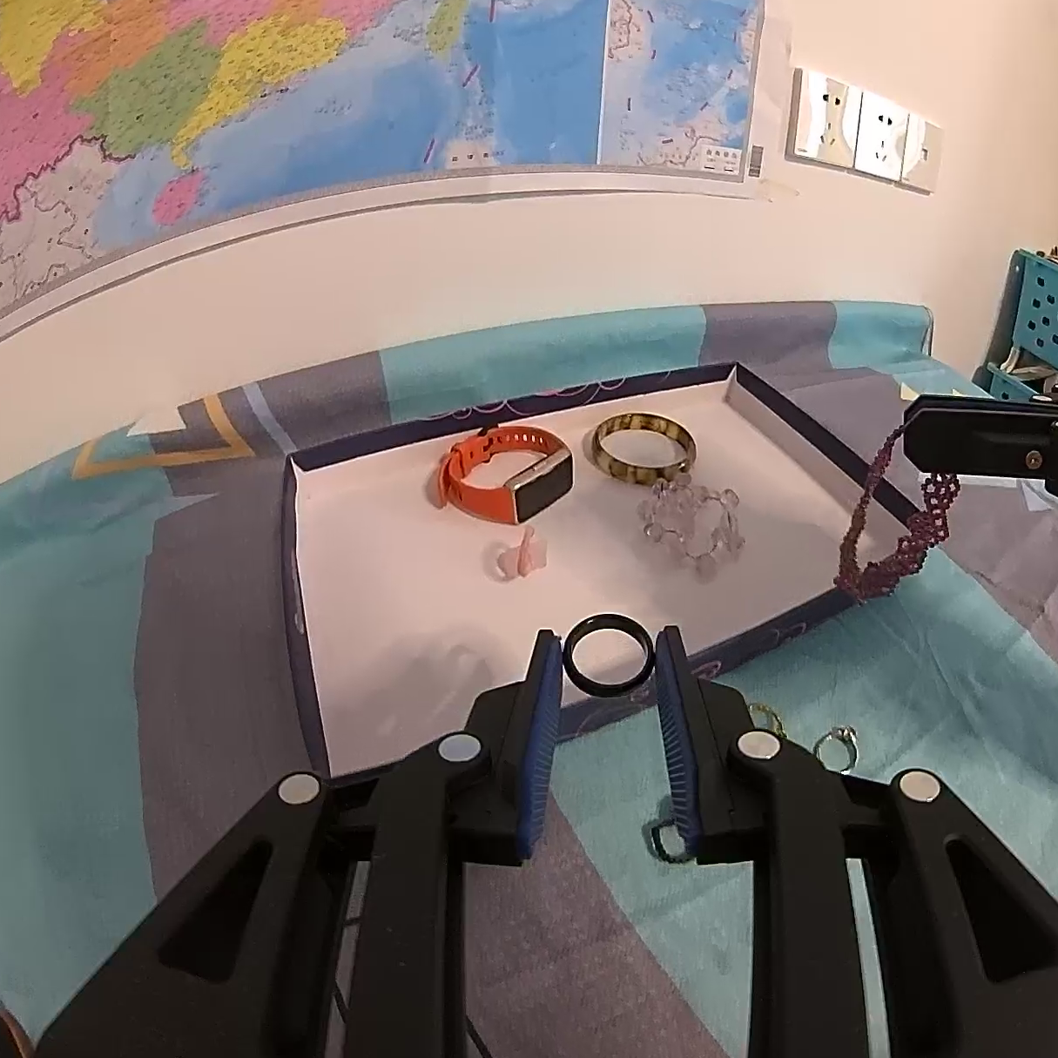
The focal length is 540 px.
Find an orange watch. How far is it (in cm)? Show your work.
Position in the image: (539, 485)
Edge pixels: (437, 475), (572, 475)
Size in pixels = 572 − 437 = 135 px
Real size ≈ 7.0 cm
Distance from the camera = focal length × real size / size in pixels = 540 × 7.0 / 135 = 28.0 cm
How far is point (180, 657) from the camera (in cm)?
18.3
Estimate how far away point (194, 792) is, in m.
0.140
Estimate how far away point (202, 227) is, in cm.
21.7
